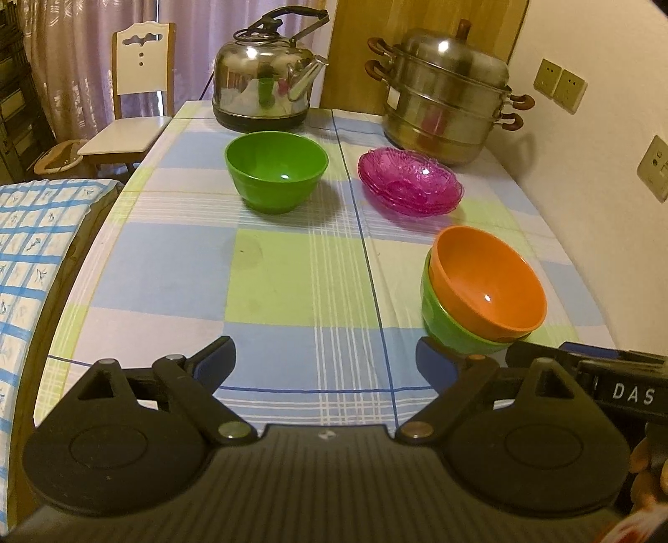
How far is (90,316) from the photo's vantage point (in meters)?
0.288

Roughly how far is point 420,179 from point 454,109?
177mm

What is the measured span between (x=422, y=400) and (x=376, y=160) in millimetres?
411

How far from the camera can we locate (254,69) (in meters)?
0.519

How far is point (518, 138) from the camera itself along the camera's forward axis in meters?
0.677

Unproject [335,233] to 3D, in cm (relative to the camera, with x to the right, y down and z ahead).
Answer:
(1.2, -4.6, 45.0)

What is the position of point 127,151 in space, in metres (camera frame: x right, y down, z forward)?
(-0.890, -0.507, 1.122)

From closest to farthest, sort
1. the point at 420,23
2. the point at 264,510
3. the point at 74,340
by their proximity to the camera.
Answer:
the point at 264,510
the point at 74,340
the point at 420,23

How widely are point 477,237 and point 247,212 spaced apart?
0.321 m

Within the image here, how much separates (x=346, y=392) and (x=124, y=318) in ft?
0.853

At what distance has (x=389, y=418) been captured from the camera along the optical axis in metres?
0.283

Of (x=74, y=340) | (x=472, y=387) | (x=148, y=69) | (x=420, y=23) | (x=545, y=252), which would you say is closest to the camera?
(x=472, y=387)

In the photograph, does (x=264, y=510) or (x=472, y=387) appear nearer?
(x=264, y=510)

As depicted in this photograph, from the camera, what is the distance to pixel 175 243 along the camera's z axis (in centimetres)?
38.6

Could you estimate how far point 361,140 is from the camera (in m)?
0.672

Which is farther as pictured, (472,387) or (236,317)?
(236,317)

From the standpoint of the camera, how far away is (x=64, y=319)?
10.79 inches

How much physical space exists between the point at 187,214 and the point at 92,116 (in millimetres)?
1733

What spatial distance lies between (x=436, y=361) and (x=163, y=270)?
34.4 cm

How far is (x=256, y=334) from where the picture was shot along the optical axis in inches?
12.77

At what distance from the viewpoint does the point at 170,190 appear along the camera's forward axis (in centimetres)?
45.6

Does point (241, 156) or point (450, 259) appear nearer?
point (450, 259)

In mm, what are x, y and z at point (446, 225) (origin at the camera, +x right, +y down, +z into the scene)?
(206, -68, 507)
